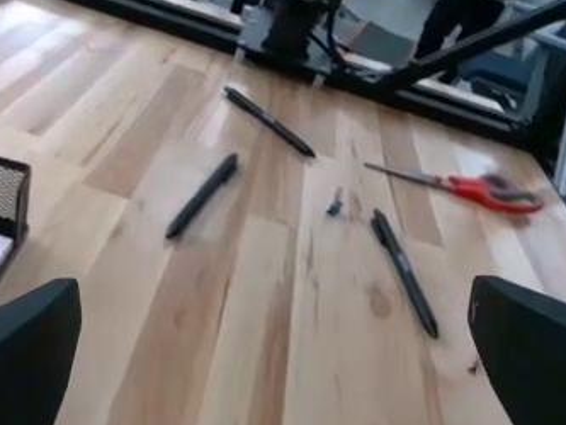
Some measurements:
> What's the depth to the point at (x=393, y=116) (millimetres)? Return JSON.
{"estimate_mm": 730}
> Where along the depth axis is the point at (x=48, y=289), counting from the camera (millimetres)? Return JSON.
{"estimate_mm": 93}
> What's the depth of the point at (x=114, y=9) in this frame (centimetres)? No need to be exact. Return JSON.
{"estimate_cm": 72}
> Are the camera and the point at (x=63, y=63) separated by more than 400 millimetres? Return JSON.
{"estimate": true}
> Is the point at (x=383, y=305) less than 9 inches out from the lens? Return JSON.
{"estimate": false}
